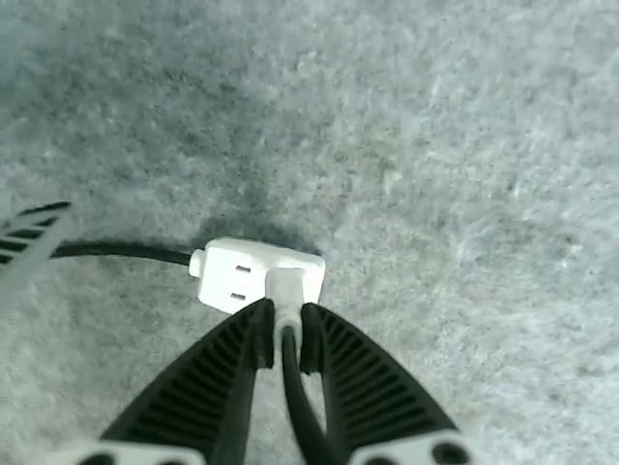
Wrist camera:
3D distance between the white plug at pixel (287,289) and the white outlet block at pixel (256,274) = 4.3 centimeters
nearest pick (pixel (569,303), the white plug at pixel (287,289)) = The white plug at pixel (287,289)
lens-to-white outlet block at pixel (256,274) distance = 17.5 centimeters
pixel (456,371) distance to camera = 19.5 centimeters
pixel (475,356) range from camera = 19.3 centimeters
